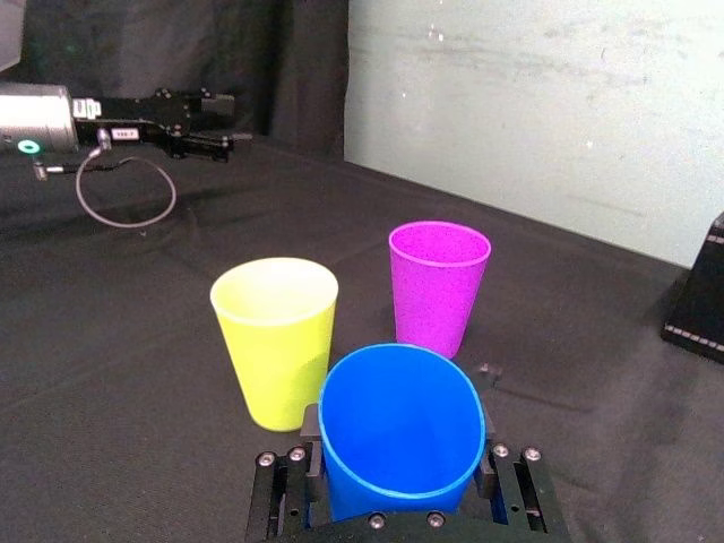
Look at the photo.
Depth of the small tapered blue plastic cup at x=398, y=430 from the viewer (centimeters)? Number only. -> 18.8
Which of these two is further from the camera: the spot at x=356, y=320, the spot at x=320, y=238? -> spot at x=320, y=238
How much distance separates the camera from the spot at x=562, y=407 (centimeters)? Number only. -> 27.1
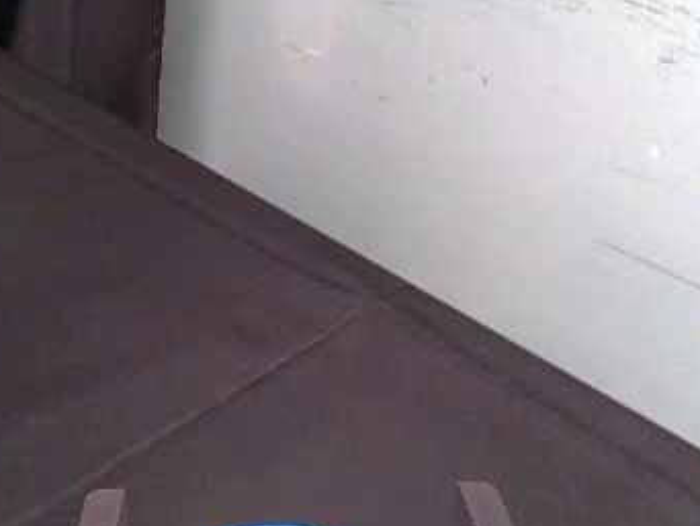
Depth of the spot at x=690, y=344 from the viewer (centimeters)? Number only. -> 68.2
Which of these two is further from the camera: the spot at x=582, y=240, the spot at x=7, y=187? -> spot at x=582, y=240
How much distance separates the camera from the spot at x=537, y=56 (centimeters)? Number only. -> 68.9
